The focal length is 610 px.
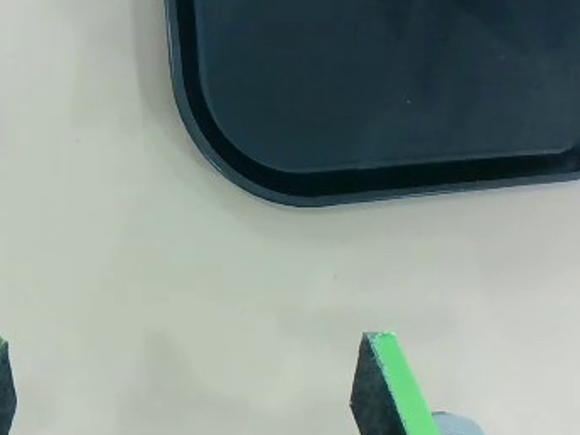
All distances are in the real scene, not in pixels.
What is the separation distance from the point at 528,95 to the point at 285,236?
15.9cm

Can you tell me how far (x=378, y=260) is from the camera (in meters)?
0.297

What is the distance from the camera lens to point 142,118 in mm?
256

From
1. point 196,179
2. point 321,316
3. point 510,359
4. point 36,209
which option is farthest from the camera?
point 510,359

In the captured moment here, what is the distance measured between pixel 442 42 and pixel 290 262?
135 millimetres

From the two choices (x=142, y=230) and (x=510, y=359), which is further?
(x=510, y=359)

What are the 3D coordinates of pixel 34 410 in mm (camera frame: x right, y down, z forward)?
(-114, 88, 249)

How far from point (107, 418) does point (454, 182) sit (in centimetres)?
20.0

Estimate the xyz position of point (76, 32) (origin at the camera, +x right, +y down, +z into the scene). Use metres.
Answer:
(-0.090, -0.081, 0.244)

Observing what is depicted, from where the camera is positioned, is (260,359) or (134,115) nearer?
(134,115)

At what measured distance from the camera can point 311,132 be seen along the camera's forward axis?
0.907ft

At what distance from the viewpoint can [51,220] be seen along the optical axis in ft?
0.810

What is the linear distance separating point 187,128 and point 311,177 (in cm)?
6.1

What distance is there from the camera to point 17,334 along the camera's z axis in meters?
0.245

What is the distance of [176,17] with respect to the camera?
248mm

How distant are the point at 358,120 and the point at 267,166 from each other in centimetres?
5.0

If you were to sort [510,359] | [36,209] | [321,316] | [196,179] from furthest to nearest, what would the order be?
[510,359], [321,316], [196,179], [36,209]

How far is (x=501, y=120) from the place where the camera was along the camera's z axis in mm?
311

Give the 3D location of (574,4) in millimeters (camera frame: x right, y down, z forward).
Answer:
(175, -126, 326)

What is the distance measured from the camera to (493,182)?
0.302 m

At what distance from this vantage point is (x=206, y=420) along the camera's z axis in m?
0.276

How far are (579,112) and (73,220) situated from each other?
28.3 centimetres
